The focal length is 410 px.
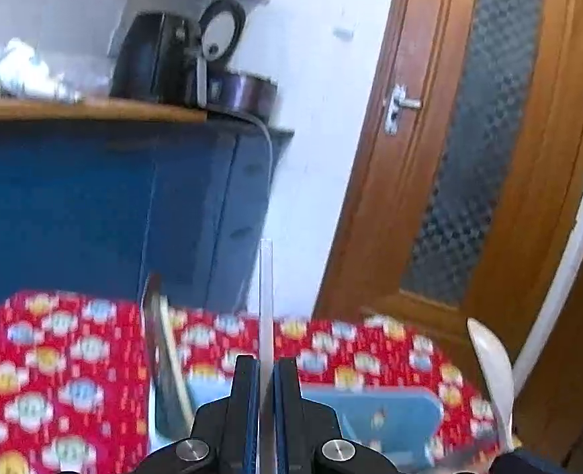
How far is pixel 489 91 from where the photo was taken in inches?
50.84

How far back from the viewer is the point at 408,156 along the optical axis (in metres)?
1.412

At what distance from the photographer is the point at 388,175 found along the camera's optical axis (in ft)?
4.737

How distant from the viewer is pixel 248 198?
4.730 feet

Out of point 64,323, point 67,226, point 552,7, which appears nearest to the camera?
point 64,323

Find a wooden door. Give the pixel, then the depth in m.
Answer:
[480,150], 1.346 m

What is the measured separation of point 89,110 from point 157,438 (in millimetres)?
589

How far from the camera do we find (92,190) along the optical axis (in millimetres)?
712

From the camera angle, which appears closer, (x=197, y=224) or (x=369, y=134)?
(x=197, y=224)

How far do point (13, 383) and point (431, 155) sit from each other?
4.555ft

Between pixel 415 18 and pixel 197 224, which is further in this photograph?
pixel 415 18

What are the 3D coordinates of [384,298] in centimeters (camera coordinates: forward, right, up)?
(154.4, 35.5, -23.0)

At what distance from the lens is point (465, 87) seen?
4.297 feet

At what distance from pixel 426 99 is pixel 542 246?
2.224ft

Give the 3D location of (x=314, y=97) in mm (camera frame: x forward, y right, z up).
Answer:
(1514, 91, 527)

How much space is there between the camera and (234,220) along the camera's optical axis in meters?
1.378

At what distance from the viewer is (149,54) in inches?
41.16

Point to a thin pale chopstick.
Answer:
(266, 298)

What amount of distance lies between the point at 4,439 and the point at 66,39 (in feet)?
3.869
